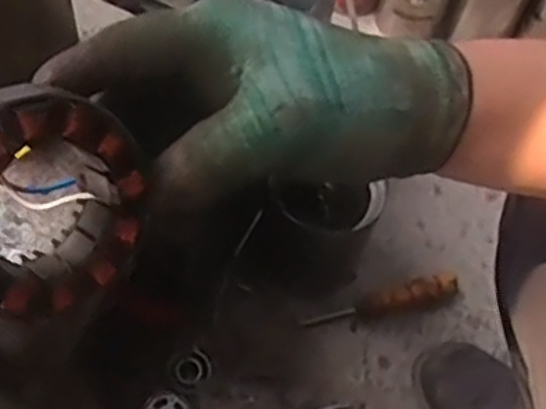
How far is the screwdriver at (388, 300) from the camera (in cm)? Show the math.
Opposite edges: (301, 322), (458, 292)
True size across the line of sight ≈ 18.0 cm
Size in pixels = √((458 - 301)² + (322 - 292)²) = 160 px
Focal length ≈ 800 px
Depth = focal length · true size / size in pixels = 800 · 18.0 / 160 = 90.0 cm
